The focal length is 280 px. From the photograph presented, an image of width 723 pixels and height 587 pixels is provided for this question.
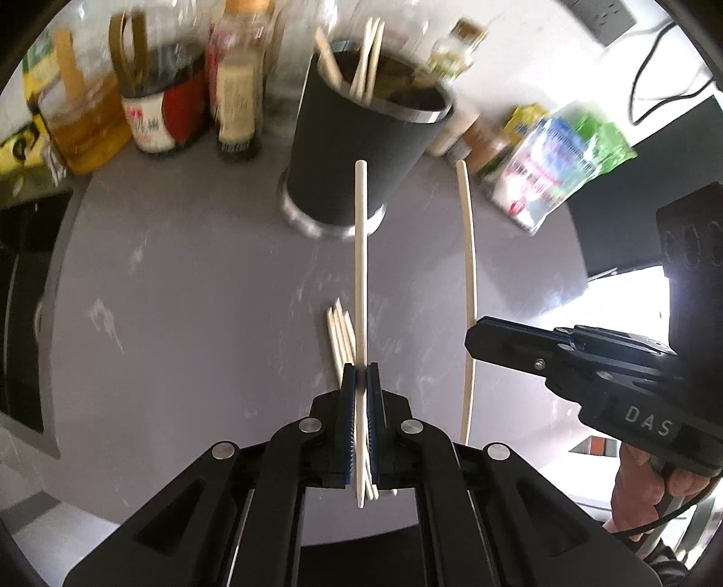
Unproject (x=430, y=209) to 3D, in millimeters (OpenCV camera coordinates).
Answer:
(81, -111, 316)

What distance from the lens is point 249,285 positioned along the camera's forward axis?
0.225 meters

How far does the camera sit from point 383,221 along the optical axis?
0.287m

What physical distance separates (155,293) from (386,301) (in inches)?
8.43

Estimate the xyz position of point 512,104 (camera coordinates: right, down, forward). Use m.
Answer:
(0.213, -0.280, 0.280)

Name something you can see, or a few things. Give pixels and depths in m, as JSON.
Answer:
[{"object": "tall black metal-rimmed cup", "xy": [362, 149], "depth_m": 0.153}]

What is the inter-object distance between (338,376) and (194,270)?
15.7 cm

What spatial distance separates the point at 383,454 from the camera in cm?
6.7

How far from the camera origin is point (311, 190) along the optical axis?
0.652 feet

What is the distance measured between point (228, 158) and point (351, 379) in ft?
0.860

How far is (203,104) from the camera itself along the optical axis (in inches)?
8.27

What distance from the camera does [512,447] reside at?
0.276m

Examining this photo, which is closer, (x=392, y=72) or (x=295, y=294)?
(x=392, y=72)

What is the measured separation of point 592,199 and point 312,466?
3.762 feet

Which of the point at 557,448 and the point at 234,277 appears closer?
the point at 234,277

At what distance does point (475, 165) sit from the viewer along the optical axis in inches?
12.96

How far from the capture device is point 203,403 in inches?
7.42

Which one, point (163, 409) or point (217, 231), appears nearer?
point (163, 409)
